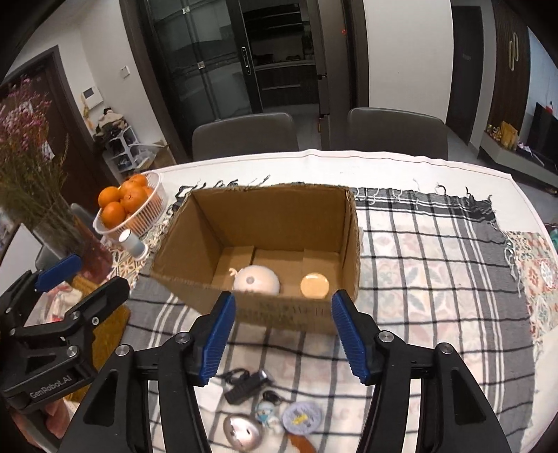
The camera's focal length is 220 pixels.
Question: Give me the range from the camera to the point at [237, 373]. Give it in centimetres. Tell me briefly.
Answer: The point at [237, 373] sits 25.5 cm from the camera.

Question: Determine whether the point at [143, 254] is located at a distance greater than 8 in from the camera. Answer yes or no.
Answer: yes

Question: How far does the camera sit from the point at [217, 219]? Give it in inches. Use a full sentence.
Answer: From the lens, the point at [217, 219] is about 13.5 in away.

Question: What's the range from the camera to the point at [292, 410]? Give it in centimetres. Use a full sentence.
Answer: Seen from the camera, the point at [292, 410] lies at a depth of 19.8 cm.

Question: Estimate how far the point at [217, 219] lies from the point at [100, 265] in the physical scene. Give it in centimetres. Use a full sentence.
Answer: In the real scene, the point at [100, 265] and the point at [217, 219] are separated by 39.0 cm, point to point.

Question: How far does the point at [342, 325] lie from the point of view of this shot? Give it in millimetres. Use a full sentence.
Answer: The estimated depth of the point at [342, 325] from the camera is 92 mm.

